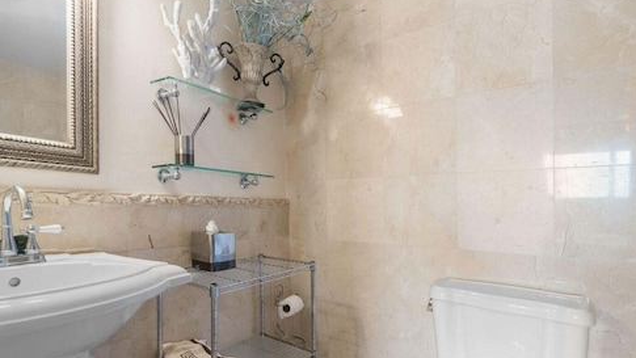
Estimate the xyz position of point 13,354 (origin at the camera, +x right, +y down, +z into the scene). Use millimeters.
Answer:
(-518, 298, 531)

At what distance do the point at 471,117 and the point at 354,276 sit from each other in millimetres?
828

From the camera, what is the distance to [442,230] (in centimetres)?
144

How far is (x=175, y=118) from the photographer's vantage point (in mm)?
1312

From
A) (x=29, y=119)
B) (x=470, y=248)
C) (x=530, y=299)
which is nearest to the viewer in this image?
(x=29, y=119)

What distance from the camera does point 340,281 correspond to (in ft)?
5.51

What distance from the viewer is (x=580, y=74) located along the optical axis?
125 cm

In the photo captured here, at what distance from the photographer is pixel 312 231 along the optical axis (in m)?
1.76

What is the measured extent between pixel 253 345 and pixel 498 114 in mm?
1352

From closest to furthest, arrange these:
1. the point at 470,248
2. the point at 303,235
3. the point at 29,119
the point at 29,119, the point at 470,248, the point at 303,235

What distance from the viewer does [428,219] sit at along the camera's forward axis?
1468 millimetres

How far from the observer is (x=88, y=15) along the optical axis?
107 centimetres

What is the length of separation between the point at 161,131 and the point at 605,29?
1505mm

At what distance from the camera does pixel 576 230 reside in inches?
48.5

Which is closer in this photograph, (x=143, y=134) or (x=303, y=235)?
(x=143, y=134)

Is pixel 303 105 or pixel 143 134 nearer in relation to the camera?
pixel 143 134

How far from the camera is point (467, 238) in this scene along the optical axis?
139 centimetres

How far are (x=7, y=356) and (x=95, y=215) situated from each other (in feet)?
1.89

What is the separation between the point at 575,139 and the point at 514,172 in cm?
19

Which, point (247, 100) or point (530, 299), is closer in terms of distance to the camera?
point (530, 299)

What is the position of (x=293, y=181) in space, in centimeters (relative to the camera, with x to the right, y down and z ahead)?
(-14, 2, 185)

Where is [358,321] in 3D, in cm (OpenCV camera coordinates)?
(18, 66, 162)

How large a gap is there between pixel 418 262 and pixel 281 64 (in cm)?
110
